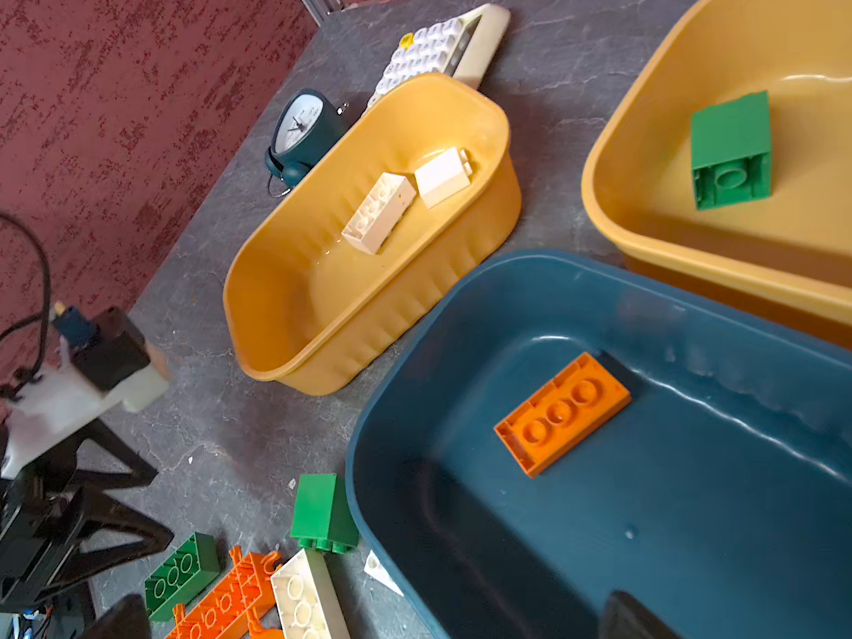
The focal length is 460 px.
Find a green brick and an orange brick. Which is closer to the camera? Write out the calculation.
Green brick: at (321, 522), depth ≈ 28.8 cm
Orange brick: at (571, 406), depth ≈ 24.4 cm
Comparison: 24.4 < 28.8
Closer: orange brick
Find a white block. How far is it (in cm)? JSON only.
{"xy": [316, 636], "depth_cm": 26.9}
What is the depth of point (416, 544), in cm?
24.1
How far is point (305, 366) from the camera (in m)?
0.317
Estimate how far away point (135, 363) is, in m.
0.251
